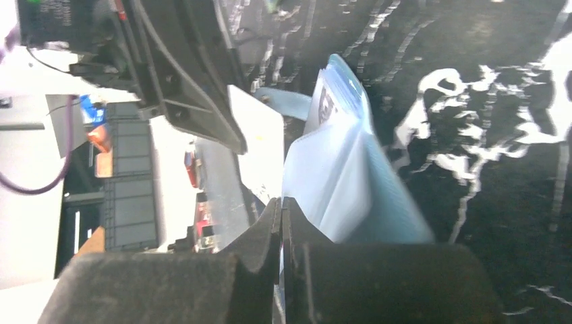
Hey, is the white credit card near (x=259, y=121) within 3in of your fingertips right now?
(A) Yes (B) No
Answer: A
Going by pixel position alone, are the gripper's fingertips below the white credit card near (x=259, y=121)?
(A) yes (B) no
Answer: A
